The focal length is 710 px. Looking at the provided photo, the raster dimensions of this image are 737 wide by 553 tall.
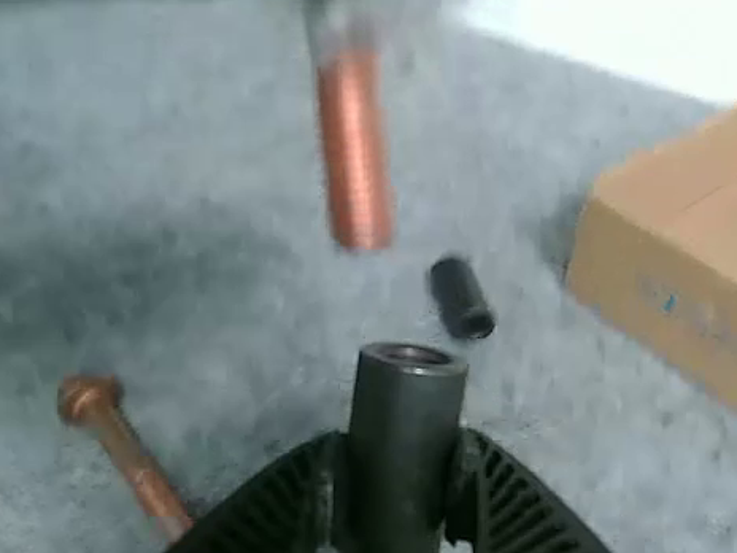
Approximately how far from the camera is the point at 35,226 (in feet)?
1.053

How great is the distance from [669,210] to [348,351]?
0.162m

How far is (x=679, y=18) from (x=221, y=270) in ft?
0.994

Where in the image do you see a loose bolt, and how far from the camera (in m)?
(119, 445), 0.226 m

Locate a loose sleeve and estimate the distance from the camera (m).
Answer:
(461, 297), 0.267 m

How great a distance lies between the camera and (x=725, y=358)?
0.776 feet

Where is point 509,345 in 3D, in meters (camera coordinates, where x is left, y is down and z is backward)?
(-0.053, 0.026, -0.267)

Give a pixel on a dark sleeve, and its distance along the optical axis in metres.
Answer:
(402,445), 0.117 metres

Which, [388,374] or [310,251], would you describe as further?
[310,251]

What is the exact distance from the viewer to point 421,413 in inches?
4.61

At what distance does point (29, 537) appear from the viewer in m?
0.211

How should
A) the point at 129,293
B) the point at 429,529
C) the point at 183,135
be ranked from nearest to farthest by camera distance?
1. the point at 429,529
2. the point at 129,293
3. the point at 183,135

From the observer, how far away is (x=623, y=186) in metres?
0.272

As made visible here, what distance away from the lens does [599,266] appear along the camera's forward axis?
26.7 cm

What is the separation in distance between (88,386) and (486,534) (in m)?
0.176

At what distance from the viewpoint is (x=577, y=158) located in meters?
0.368

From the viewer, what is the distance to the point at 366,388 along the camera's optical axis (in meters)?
0.121

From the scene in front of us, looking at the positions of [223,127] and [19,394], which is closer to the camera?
[19,394]

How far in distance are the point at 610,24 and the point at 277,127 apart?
0.709ft

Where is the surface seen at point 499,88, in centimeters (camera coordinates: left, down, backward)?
(-7.7, -11.1, -42.3)
